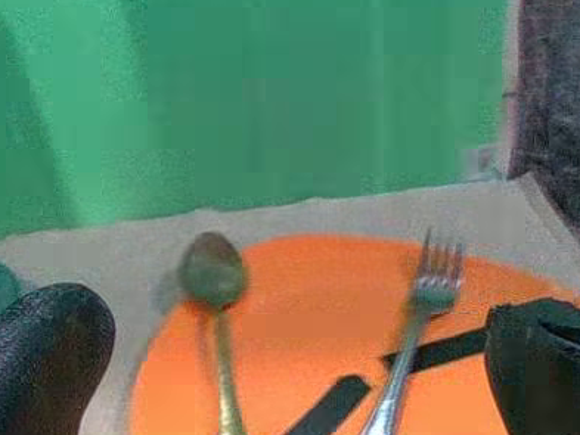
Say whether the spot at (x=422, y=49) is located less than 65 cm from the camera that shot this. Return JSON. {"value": true}
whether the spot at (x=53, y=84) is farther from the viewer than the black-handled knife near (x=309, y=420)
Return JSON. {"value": true}
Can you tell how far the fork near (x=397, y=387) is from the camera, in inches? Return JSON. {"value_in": 10.5}
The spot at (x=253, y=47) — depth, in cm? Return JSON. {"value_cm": 43.5}
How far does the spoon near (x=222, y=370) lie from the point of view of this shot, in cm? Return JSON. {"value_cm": 28.9}
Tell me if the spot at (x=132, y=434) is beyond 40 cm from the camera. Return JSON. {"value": false}
